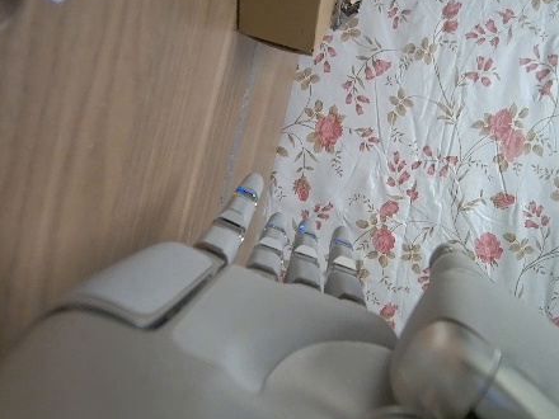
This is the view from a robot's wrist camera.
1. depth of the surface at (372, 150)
22.6 inches
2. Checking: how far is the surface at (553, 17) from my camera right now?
20.4 inches
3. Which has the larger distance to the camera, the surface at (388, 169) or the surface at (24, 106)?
the surface at (388, 169)
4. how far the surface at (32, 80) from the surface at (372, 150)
21.6 inches
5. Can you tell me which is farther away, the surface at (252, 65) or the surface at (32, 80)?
the surface at (252, 65)
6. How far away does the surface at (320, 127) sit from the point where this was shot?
23.1 inches
